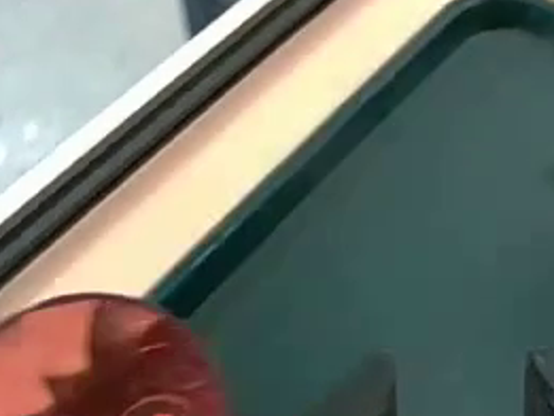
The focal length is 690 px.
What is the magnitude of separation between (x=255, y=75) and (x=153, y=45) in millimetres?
1157

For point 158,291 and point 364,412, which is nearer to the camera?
point 364,412

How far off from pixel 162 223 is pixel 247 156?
0.223 feet

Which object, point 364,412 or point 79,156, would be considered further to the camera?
point 79,156

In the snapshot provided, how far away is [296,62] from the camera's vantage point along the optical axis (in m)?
0.477

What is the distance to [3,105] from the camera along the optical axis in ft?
4.986

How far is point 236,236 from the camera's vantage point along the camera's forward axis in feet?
1.365

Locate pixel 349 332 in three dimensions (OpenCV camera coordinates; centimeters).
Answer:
(4.5, 7.7, 41.9)

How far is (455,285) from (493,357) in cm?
5.2

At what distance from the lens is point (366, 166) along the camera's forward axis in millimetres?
453

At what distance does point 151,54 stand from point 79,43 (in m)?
0.150

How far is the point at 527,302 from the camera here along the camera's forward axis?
41.5cm

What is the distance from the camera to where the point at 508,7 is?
1.553 feet

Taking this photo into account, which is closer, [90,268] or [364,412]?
[364,412]

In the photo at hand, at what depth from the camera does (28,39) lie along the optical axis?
5.198ft

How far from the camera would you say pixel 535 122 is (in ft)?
1.505

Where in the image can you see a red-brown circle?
(81,408)

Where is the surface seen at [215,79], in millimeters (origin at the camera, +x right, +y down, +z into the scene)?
(-36, -80, 456)
